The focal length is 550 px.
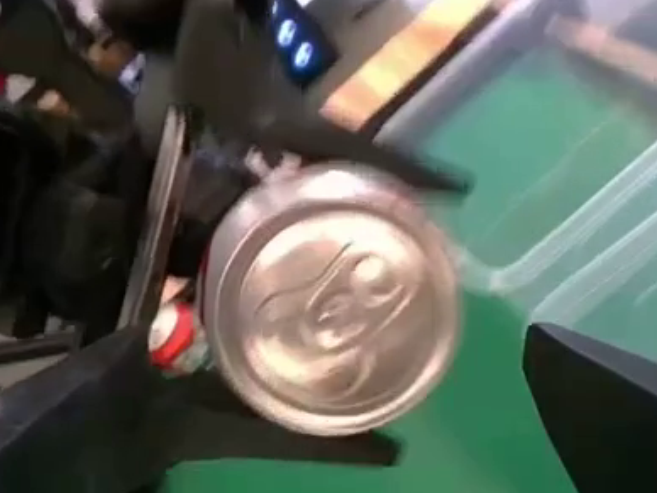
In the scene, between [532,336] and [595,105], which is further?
[595,105]

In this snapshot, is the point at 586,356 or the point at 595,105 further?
the point at 595,105

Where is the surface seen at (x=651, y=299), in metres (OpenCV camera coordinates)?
(0.247, 0.041, 0.432)

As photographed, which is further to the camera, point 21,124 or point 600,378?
point 21,124

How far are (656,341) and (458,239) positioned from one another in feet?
0.641

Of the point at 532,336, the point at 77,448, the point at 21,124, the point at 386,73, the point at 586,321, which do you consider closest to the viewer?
the point at 77,448

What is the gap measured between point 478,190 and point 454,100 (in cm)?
12.8

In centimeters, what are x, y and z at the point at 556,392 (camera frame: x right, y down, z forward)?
(4.0, 2.6, 9.9)

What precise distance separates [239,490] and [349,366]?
477mm

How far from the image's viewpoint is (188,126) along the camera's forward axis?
153 mm

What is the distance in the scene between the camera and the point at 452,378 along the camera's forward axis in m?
0.483

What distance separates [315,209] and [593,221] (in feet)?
0.854

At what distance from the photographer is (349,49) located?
231.2cm

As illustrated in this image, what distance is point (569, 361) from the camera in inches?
3.71

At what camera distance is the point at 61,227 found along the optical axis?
0.139 metres

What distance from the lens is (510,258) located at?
51.1cm

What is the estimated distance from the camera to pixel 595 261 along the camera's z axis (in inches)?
12.44

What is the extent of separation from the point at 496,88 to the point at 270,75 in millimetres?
538

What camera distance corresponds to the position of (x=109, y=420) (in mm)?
85

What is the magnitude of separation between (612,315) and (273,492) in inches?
13.38

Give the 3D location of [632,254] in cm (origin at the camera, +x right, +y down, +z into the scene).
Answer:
(16.6, 0.5, 30.8)

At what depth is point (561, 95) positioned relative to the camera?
57.4 cm

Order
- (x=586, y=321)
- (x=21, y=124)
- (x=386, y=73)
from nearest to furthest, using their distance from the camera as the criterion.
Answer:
(x=21, y=124), (x=586, y=321), (x=386, y=73)
